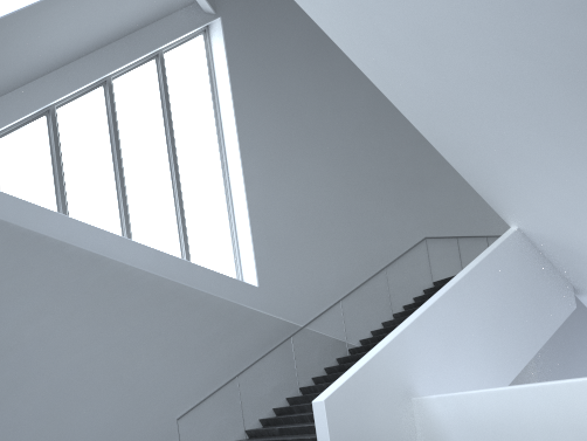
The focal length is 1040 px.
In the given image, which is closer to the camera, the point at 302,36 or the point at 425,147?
the point at 302,36

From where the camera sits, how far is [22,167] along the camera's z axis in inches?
775

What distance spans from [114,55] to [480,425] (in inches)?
441

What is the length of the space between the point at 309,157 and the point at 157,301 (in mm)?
5256

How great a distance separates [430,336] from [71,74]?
29.2 ft

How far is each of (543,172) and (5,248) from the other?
936 centimetres

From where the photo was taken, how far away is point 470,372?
1607cm

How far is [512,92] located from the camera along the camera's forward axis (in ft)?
44.5

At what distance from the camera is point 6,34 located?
17.8 meters

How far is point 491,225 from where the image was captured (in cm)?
2663

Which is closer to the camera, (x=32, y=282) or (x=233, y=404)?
(x=32, y=282)

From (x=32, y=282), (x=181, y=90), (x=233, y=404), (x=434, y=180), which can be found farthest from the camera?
(x=434, y=180)

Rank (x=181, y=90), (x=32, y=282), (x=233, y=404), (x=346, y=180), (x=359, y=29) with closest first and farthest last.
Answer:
1. (x=359, y=29)
2. (x=32, y=282)
3. (x=233, y=404)
4. (x=181, y=90)
5. (x=346, y=180)

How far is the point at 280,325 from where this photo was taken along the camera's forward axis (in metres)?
21.7

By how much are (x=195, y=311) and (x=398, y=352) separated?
21.8 ft

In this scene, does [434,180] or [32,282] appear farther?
[434,180]

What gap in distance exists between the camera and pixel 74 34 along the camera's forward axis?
1947 centimetres

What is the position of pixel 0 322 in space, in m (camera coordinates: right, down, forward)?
(-4.99, 1.75, 18.12)

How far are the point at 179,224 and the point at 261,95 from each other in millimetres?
3506

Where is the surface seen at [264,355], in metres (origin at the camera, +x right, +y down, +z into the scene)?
(-0.58, 2.77, 21.31)

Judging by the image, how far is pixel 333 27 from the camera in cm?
1523

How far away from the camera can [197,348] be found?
803 inches

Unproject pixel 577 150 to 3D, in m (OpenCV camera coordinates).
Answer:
(3.86, -0.96, 13.91)
